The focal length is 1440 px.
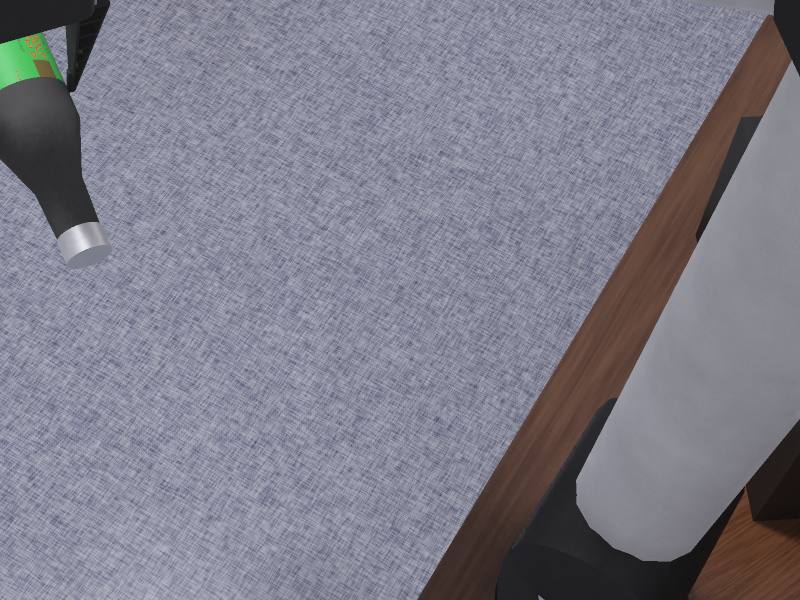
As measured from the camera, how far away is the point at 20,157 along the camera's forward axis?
2.975 feet

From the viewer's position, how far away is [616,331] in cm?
118.9

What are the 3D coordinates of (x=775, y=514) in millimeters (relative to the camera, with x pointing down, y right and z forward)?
(164, 287, 1101)

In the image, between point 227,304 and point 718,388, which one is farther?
point 227,304

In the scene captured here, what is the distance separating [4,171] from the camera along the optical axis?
2.160 metres

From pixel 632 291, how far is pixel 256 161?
107.5cm

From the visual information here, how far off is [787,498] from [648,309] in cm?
20.7

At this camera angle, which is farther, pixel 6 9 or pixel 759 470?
pixel 759 470

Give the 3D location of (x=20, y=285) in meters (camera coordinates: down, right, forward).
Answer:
(-0.021, -0.545, 2.066)

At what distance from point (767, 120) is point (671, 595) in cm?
41.0

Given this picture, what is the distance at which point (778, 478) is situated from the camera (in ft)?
3.421

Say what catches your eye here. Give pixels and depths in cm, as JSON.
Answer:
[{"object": "bottle", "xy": [48, 147], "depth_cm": 90.6}]

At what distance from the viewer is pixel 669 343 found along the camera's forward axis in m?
0.660

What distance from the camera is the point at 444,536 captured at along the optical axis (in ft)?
6.232

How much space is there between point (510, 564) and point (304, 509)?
2.914 ft

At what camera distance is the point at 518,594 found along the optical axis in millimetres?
1043

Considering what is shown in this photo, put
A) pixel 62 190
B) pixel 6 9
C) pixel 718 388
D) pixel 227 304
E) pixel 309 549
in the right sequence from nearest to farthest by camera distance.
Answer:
pixel 718 388, pixel 6 9, pixel 62 190, pixel 309 549, pixel 227 304

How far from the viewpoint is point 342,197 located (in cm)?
215.2
